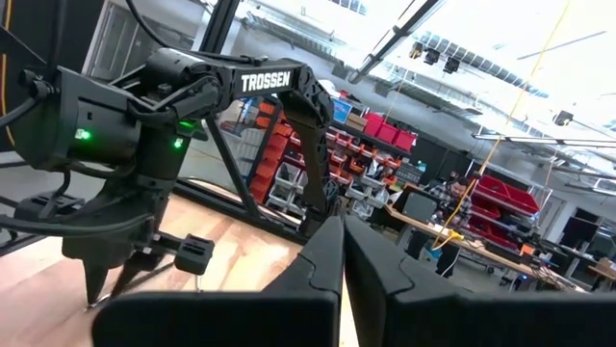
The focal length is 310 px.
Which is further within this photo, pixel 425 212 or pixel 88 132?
pixel 425 212

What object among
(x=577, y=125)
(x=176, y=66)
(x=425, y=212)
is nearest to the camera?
(x=176, y=66)

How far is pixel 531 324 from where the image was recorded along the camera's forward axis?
0.035 metres

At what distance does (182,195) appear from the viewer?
714 millimetres

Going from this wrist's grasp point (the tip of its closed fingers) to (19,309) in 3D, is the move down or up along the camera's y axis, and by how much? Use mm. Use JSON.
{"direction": "down", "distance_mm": 107}

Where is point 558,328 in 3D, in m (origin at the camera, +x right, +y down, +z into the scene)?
(0.028, 0.017, 0.035)

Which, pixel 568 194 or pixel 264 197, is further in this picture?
pixel 568 194

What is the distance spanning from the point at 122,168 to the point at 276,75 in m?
0.221

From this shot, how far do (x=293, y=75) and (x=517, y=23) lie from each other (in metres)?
3.888

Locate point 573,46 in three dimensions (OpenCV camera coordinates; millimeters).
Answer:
(2767, -1347, 3246)

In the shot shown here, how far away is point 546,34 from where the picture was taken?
3.230 m

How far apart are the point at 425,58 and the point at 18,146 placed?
4761mm

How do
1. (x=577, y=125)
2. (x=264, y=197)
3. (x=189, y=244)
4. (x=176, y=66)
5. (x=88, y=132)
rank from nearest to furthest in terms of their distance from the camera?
(x=88, y=132)
(x=176, y=66)
(x=189, y=244)
(x=264, y=197)
(x=577, y=125)

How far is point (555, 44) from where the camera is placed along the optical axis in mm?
3308

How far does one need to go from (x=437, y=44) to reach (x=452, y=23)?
1.264 feet

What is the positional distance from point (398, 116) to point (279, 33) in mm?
2260

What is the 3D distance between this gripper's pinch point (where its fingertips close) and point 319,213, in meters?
0.627

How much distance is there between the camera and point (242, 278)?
49.5cm

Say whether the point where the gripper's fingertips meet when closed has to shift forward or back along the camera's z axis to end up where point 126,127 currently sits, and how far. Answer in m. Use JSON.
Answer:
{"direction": "forward", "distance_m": 0.154}

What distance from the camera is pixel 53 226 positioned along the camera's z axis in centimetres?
22.9

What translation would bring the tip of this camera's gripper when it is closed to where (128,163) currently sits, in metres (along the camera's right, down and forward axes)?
(-0.174, -0.029, 0.172)

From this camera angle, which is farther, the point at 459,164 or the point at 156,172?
the point at 459,164

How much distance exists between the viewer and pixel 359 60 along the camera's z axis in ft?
15.287

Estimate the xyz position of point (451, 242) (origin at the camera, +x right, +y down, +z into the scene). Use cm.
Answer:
(103.1, 48.4, 224.9)

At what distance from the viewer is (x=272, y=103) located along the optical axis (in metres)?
2.634

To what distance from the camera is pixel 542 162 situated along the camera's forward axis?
4.874 m

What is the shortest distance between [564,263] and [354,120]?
4038mm
